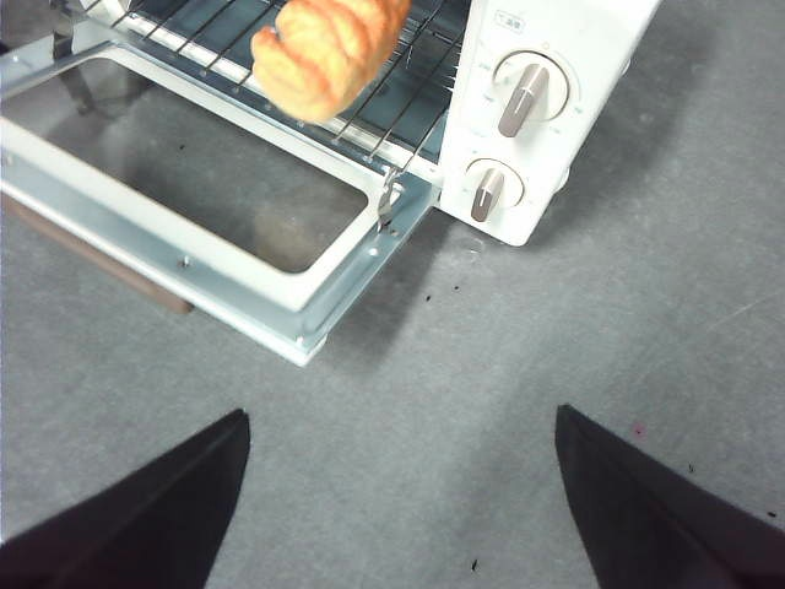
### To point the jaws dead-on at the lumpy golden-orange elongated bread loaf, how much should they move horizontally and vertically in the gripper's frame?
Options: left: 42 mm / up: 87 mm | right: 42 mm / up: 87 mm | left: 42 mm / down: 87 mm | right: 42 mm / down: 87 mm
left: 42 mm / up: 87 mm

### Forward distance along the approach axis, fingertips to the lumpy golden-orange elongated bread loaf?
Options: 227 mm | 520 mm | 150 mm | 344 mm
227 mm

